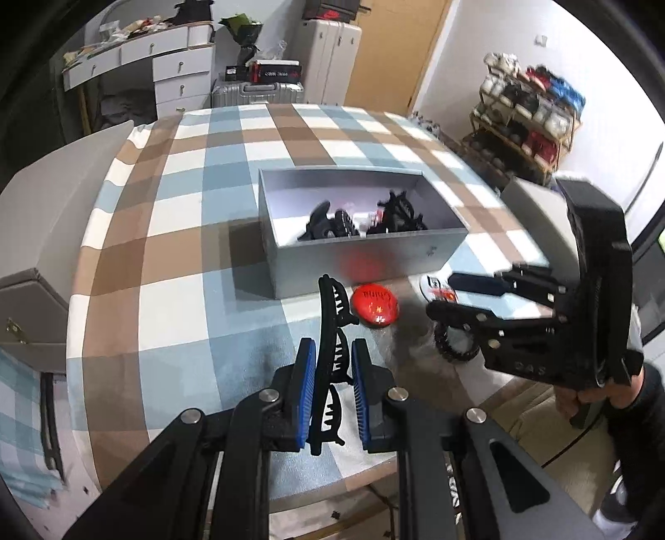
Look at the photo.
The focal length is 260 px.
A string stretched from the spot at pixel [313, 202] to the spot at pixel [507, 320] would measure 205 mm.
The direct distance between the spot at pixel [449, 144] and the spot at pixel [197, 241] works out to 2034 mm.
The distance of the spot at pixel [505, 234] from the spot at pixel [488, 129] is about 1372 mm.
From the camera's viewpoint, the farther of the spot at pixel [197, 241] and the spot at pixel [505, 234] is the spot at pixel [505, 234].
